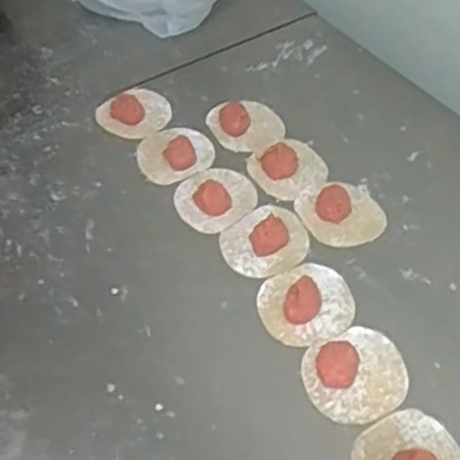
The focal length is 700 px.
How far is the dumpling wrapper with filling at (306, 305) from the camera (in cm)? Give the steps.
Edges: (262, 324), (348, 286)
Actual size ≈ 8.3 cm
Size in pixels = √((348 - 262)² + (324 - 286)²) = 94 px
Distance from the camera = focal length · actual size / size in pixels = 700 · 8.3 / 94 = 61.8 cm
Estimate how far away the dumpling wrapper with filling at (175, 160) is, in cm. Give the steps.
Edges: (136, 156), (215, 156)
Actual size ≈ 8.5 cm
Size in pixels = 215 - 136 = 79 px
Distance from the camera = focal length · actual size / size in pixels = 700 · 8.5 / 79 = 75.3 cm
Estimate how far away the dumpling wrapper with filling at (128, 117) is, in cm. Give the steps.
Edges: (94, 113), (172, 113)
Actual size ≈ 8.9 cm
Size in pixels = 172 - 94 = 78 px
Distance from the camera = focal length · actual size / size in pixels = 700 · 8.9 / 78 = 79.9 cm
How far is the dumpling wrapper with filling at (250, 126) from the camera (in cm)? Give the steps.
Edges: (206, 125), (285, 125)
Actual size ≈ 8.7 cm
Size in pixels = 285 - 206 = 79 px
Distance from the camera = focal length · actual size / size in pixels = 700 · 8.7 / 79 = 77.1 cm
